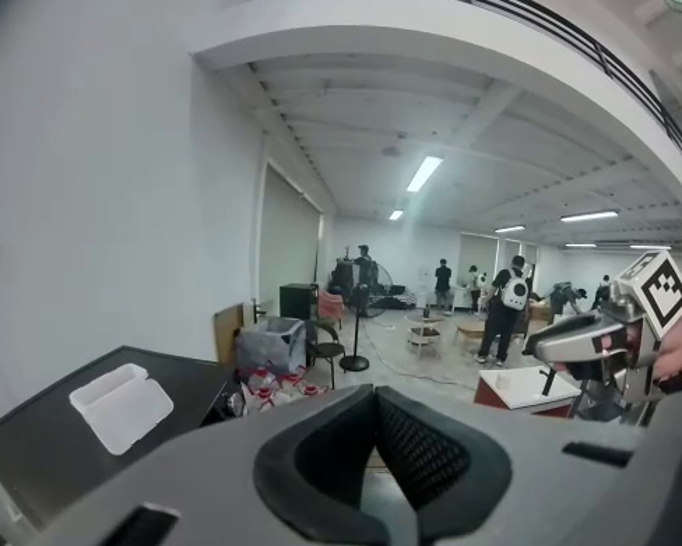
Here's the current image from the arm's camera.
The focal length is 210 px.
Question: Report the depth value at the point at column 352, row 243.
Answer: ~543 centimeters

Question: How much is the distance from the point at column 326, row 309 to the point at column 214, row 254?
Answer: ~318 centimeters

Question: How far apart, point to point, are the point at column 352, row 243 and the point at column 232, row 326?
Answer: ~404 centimeters

Question: the point at column 245, row 150 vs the point at column 505, row 242, which is further away
Answer: the point at column 505, row 242

Question: The point at column 326, row 309 vs the point at column 232, row 326, which is nearer the lens?
Answer: the point at column 232, row 326

Question: In the actual world, the point at column 447, row 138 is how far from the point at column 245, row 150?
Answer: ~215 centimeters

